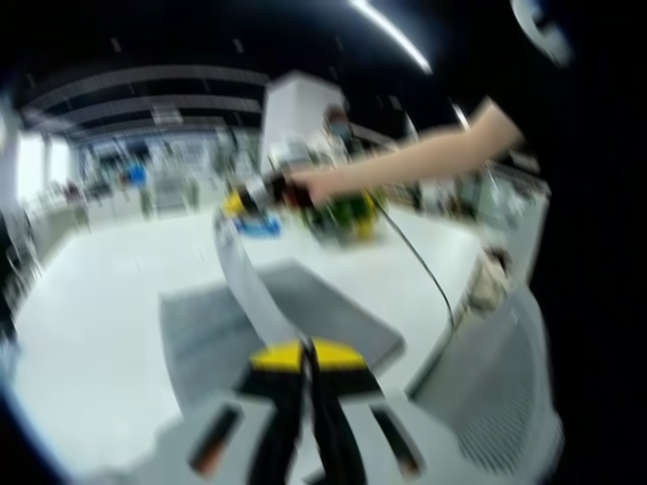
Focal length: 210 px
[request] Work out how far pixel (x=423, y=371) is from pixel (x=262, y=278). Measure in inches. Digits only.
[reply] 15.5
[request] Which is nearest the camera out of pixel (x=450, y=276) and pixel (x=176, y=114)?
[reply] pixel (x=450, y=276)
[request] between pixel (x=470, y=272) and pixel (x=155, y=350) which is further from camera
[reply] pixel (x=470, y=272)
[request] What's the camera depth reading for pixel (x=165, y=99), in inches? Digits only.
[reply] 123.1
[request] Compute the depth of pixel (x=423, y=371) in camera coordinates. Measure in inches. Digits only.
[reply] 10.8
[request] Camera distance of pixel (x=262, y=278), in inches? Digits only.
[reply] 19.4
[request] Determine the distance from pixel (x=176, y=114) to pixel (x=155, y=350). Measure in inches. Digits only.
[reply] 262.6
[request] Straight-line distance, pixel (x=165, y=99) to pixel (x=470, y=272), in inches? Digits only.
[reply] 231.7
